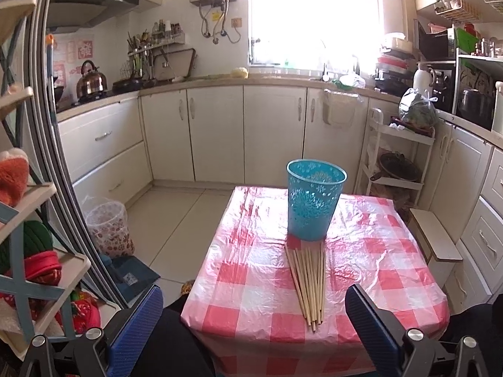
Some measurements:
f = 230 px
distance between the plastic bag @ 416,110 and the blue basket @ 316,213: 90 centimetres
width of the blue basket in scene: 11 centimetres
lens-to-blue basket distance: 47 centimetres
